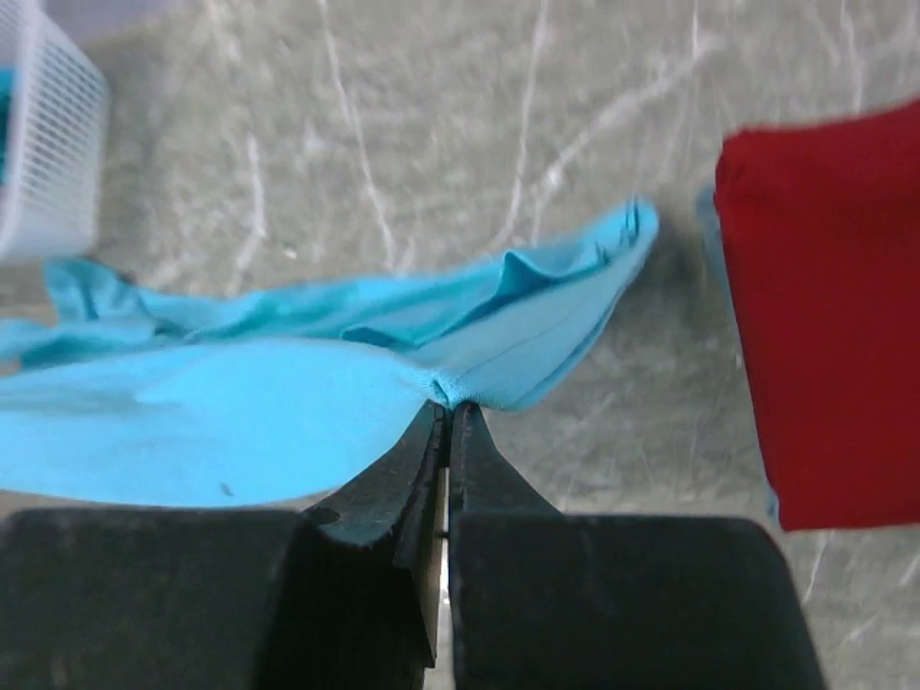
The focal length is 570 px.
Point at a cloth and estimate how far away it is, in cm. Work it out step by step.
Pixel: (815, 201)
Edge pixels: (817, 127), (817, 526)
Apparent size = 526 - 127 = 399 px
Physical size ~ 20.1 cm
Depth = focal length * physical size / apparent size = 570 * 20.1 / 399 = 28.7 cm
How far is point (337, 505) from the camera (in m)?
0.08
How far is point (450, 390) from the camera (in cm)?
15.3
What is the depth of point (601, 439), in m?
0.39
